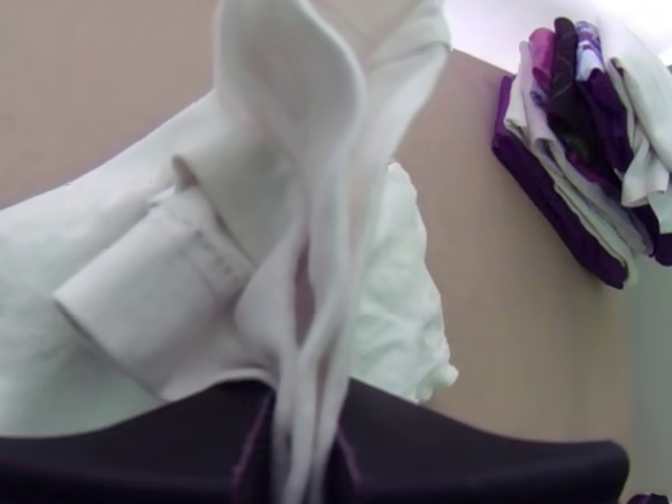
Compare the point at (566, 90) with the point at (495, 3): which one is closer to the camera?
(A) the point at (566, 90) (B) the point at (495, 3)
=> A
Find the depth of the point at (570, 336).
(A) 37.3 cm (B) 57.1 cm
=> B
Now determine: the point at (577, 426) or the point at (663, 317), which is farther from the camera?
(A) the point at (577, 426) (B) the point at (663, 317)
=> B
